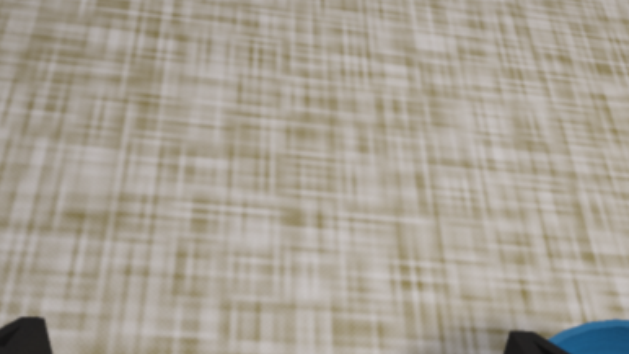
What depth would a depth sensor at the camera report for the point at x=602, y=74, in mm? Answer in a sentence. From where the picture was taken, the point at x=602, y=74 is about 389 millimetres away.
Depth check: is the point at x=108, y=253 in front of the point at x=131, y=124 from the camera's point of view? Yes.
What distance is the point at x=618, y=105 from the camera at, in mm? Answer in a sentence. The point at x=618, y=105 lies at roughly 377 millimetres from the camera.
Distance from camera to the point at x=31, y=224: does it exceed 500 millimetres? No.
